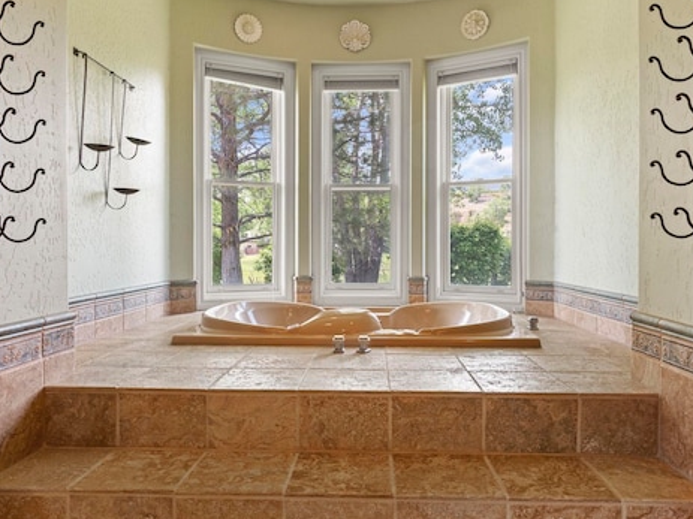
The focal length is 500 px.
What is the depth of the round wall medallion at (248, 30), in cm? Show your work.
Endpoints: (248, 12), (248, 44)
True span ≈ 20.9 cm
Span in pixels = 44 - 12 = 32 px
Distance = focal length · true span / span in pixels = 500 · 20.9 / 32 = 326.6 cm
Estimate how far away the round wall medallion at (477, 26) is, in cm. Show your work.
Endpoints: (475, 9), (475, 40)
True span ≈ 20.5 cm
Span in pixels = 40 - 9 = 31 px
Distance = focal length · true span / span in pixels = 500 · 20.5 / 31 = 330.6 cm
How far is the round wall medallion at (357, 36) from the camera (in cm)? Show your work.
Endpoints: (355, 19), (355, 53)
True span ≈ 23.3 cm
Span in pixels = 53 - 19 = 34 px
Distance = focal length · true span / span in pixels = 500 · 23.3 / 34 = 342.6 cm
